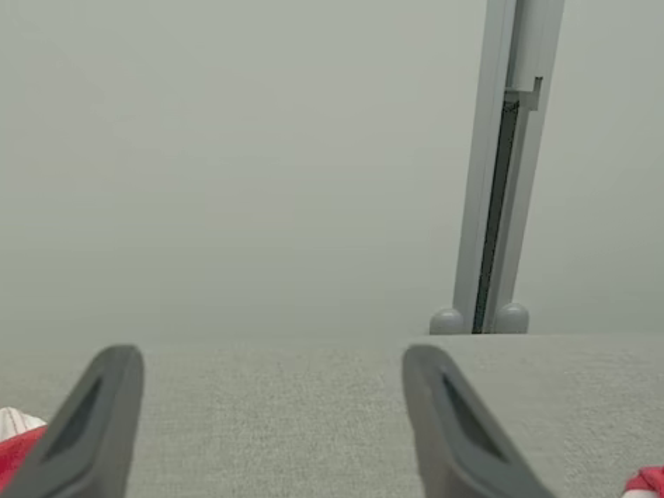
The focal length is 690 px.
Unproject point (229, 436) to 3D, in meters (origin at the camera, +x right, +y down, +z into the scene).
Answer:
(-0.054, 0.099, 0.348)

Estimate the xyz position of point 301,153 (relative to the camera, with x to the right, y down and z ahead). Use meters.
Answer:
(-0.033, -0.101, 0.759)

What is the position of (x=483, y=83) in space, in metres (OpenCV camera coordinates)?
(0.159, -0.171, 0.758)

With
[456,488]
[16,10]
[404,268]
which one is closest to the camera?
[456,488]

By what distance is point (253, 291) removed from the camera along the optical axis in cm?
79.9

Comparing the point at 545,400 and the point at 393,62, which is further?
the point at 393,62

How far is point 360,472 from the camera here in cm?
32.1

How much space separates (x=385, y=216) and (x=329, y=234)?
2.62 inches

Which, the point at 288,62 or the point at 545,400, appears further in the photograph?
the point at 288,62

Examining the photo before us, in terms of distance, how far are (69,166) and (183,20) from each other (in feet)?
0.63

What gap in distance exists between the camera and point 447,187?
2.580 feet

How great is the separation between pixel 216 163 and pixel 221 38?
124 mm

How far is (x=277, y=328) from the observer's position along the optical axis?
2.673ft

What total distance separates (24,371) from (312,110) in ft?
1.41

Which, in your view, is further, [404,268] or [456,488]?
[404,268]

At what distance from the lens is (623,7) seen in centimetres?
75.3

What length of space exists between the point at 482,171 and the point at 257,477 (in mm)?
549

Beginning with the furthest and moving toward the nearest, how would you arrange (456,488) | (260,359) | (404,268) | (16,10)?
(404,268), (16,10), (260,359), (456,488)

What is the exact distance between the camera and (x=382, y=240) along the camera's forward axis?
0.80 meters

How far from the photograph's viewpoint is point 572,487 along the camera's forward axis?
312 mm

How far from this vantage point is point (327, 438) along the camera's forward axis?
0.35 metres

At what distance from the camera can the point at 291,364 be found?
443 mm

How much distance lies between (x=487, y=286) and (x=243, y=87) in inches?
14.91
